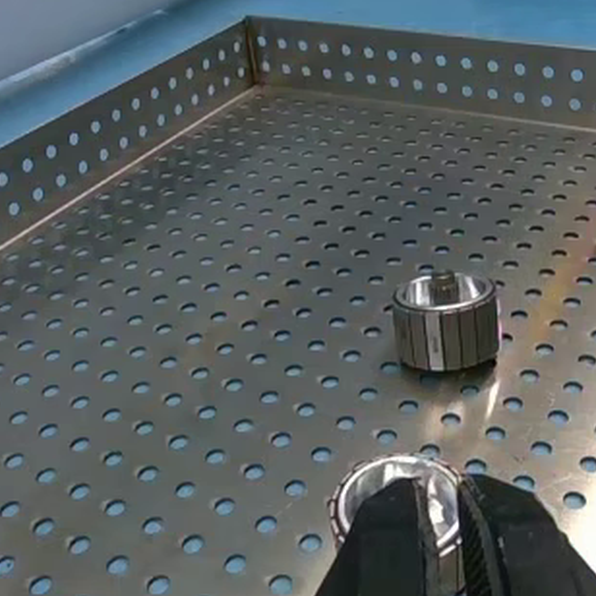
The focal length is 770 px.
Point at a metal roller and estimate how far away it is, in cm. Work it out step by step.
Position in the image: (444, 314)
Opposite edges: (393, 321), (498, 321)
Size in the image = 498 - 393 = 105 px
Actual size ≈ 3.4 cm
Depth = focal length · actual size / size in the image = 770 · 3.4 / 105 = 24.9 cm
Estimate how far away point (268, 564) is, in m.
0.204
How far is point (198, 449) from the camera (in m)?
0.238
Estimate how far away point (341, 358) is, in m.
0.263
